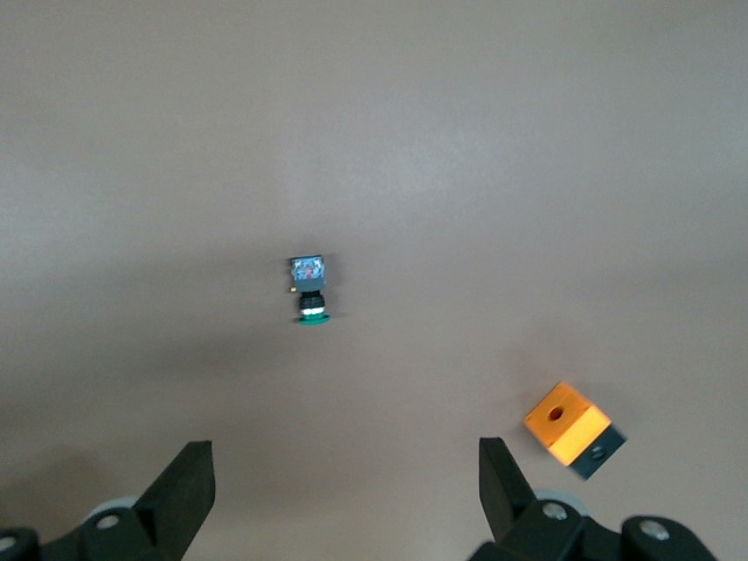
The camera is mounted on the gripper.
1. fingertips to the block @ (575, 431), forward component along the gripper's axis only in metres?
0.335 meters.
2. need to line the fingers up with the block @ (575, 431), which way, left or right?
Right.
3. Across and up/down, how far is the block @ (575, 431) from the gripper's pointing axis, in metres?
0.242 meters to the right, 0.152 meters down.
